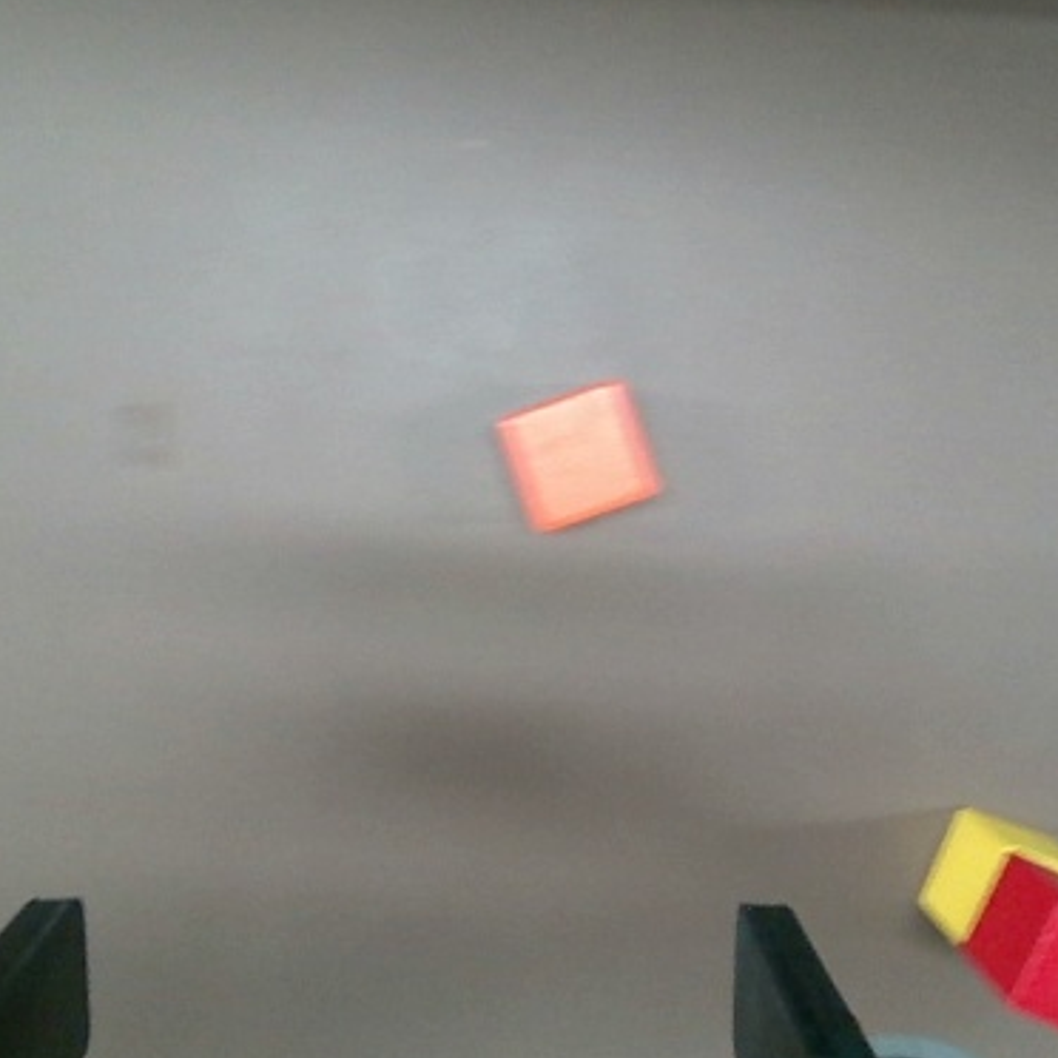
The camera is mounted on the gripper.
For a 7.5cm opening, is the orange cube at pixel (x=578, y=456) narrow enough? Yes.
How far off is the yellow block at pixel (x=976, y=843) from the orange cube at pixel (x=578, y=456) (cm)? Approximately 25.2cm.
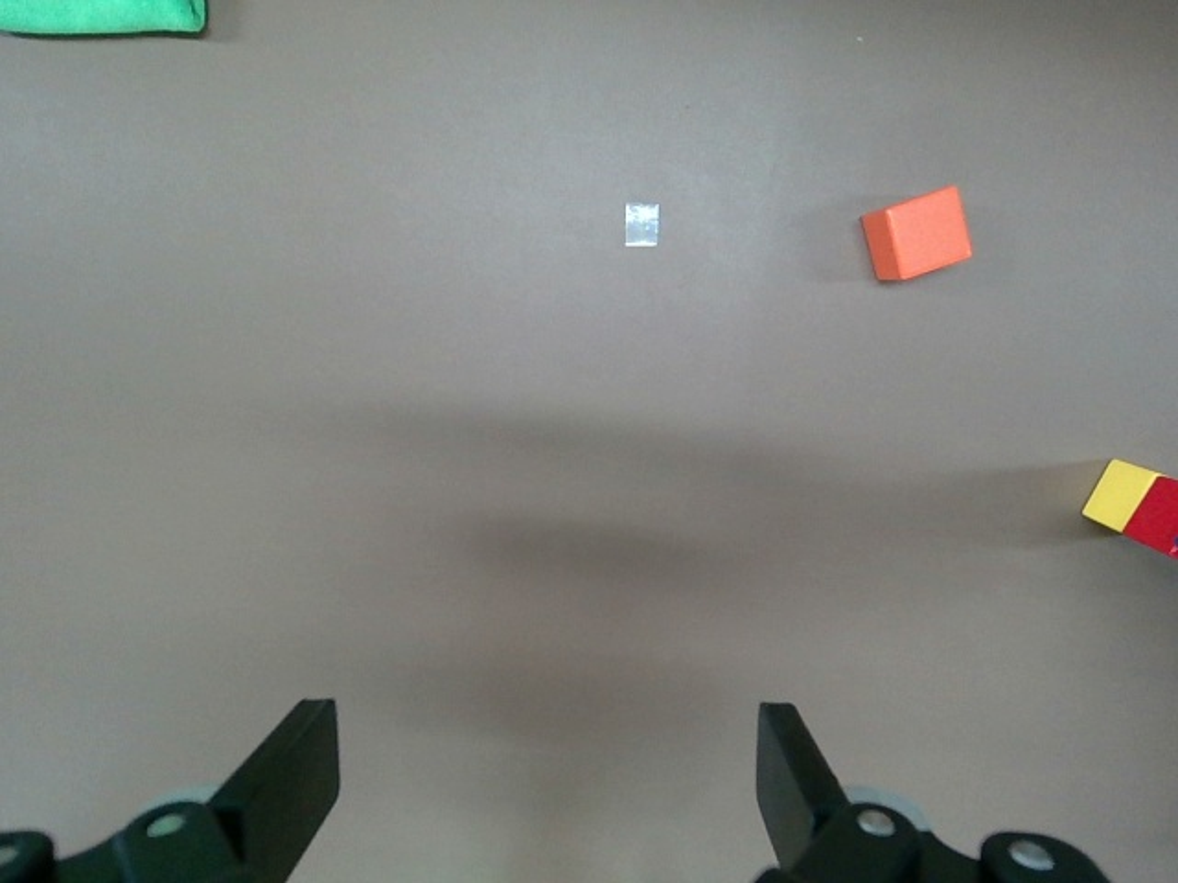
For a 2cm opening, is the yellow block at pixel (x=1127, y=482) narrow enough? No.
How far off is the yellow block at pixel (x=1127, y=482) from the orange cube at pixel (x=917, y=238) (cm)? Approximately 25.6cm.
